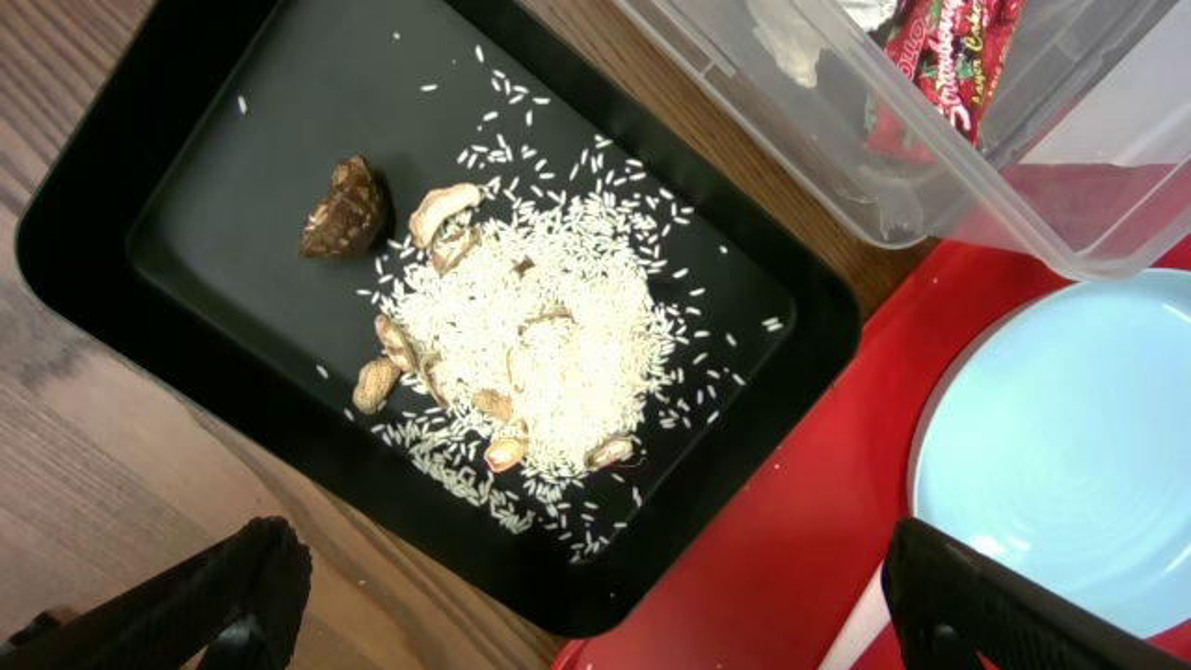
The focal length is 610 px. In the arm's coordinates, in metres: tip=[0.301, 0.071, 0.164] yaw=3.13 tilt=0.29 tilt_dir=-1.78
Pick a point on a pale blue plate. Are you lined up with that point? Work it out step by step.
Pale blue plate: at (1052, 468)
Where the gripper would land: (571, 348)
Gap right in the image ≈ 0.234 m
Gap up in the image ≈ -0.060 m
Image right, in the arm's axes = (cos(yaw), sin(yaw)) = (cos(3.13), sin(3.13)) = (-1.000, 0.012)
Image up, in the arm's axes = (-sin(yaw), cos(yaw)) = (-0.012, -1.000)
Move = gap right · image right + gap up · image up = 0.234 · (-1.000, 0.012) + (-0.060) · (-0.012, -1.000) = (-0.233, 0.063) m
Goal = tip + move = (0.301, 0.071) + (-0.233, 0.063) = (0.068, 0.134) m
Distance to move = √((-0.233)² + 0.063²) = 0.241 m
Lined up (within 0.02 m)? 0.241 ≥ 0.02, so no
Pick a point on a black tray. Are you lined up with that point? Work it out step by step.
Black tray: at (183, 185)
Where the gripper would land: (571, 348)
Gap right in the image ≈ -0.159 m
Gap up in the image ≈ 0.067 m
Image right, in the arm's axes = (cos(yaw), sin(yaw)) = (cos(3.13), sin(3.13)) = (-1.000, 0.012)
Image up, in the arm's axes = (-sin(yaw), cos(yaw)) = (-0.012, -1.000)
Move = gap right · image right + gap up · image up = -0.159 · (-1.000, 0.012) + 0.067 · (-0.012, -1.000) = (0.158, -0.069) m
Goal = tip + move = (0.301, 0.071) + (0.158, -0.069) = (0.459, 0.002) m
Distance to move = √(0.158² + (-0.069)²) = 0.172 m
Lined up (within 0.02 m)? 0.172 ≥ 0.02, so no
